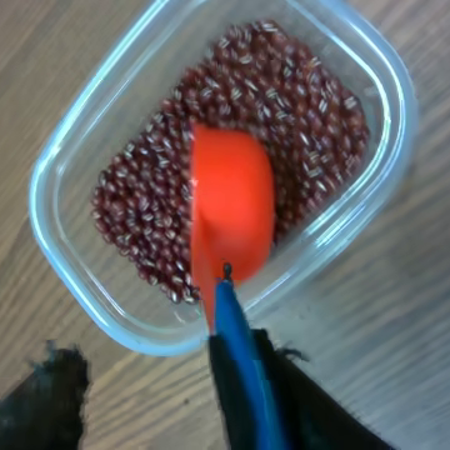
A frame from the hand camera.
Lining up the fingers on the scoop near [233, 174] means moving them 2.3cm to the right and 1.8cm up.
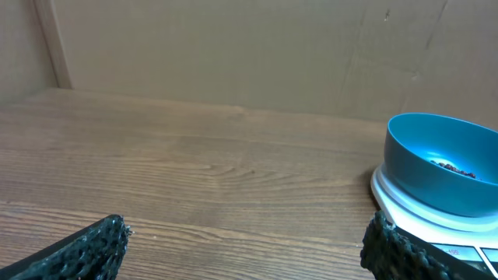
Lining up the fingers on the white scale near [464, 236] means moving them 24.5cm to the right and 15.1cm down.
